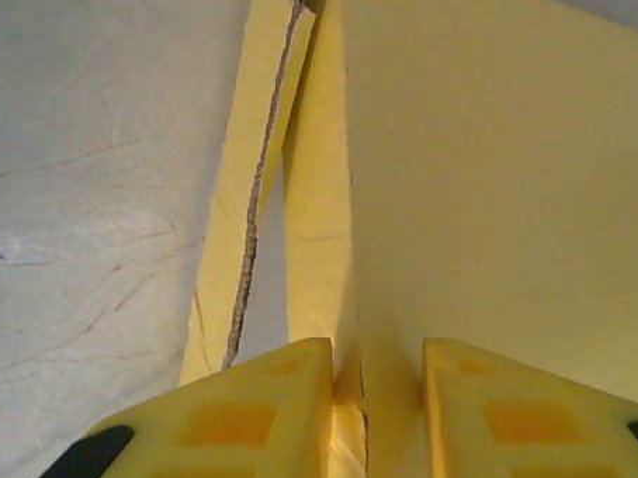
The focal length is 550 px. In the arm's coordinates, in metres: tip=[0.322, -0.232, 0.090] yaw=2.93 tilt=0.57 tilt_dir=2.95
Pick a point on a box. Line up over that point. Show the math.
Box: pixel (537, 172)
Where the gripper would land: (378, 368)
Offset right in the picture ≈ 0.052 m
Offset up in the picture ≈ 0.016 m
Picture right, in the arm's axes = (cos(yaw), sin(yaw)) = (cos(2.93), sin(2.93)) = (-0.978, 0.210)
Picture up, in the arm's axes = (-sin(yaw), cos(yaw)) = (-0.210, -0.978)
Move = offset right × picture right + offset up × picture up = 0.052 × (-0.978, 0.210) + 0.016 × (-0.210, -0.978) = (-0.054, -0.005) m
New position = tip + move = (0.322, -0.232) + (-0.054, -0.005) = (0.268, -0.237) m
Distance to move = √((-0.054)² + (-0.005)²) = 0.054 m
Lined up before the move (within 0.02 m)? 0.054 ≥ 0.02, so no
